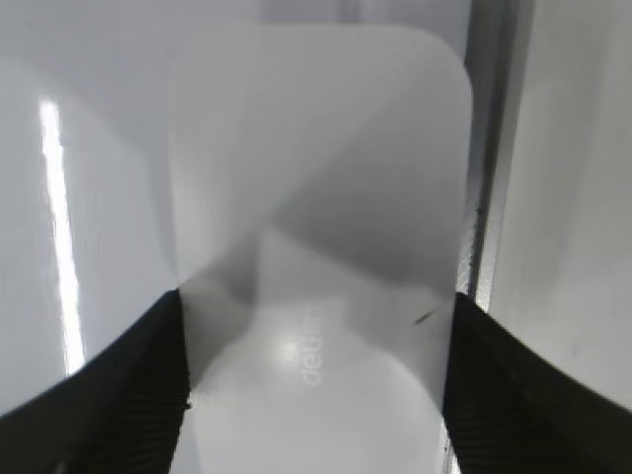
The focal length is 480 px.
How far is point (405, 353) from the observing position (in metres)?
0.11

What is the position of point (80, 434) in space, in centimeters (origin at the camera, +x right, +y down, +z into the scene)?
(-3.2, 2.9, 6.6)

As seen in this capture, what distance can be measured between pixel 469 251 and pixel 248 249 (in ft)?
0.33

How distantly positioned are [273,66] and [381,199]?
3.3cm

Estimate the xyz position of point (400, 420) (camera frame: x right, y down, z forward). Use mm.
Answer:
(19, 46, 112)

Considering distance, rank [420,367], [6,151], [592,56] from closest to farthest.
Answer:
[420,367]
[592,56]
[6,151]

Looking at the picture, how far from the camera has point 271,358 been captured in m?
0.11

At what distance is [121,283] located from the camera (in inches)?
7.64

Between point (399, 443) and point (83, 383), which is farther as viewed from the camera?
point (399, 443)

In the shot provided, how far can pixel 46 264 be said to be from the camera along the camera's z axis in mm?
195

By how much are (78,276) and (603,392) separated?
21.1cm

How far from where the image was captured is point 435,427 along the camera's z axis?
0.11m

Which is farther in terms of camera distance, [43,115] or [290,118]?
[43,115]

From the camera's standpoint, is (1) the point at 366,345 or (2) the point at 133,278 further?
(2) the point at 133,278

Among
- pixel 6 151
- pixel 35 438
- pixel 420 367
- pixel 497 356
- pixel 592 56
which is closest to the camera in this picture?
pixel 35 438

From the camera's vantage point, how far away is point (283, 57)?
9.2cm

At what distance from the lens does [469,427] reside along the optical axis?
0.10 metres

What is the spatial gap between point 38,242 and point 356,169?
0.15 meters

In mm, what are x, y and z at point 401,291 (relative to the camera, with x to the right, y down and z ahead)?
(18, 15, 102)

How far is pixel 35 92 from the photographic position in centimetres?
17.4

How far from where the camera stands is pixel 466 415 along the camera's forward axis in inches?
3.90

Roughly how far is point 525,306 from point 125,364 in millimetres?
146

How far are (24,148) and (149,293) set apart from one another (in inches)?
2.79
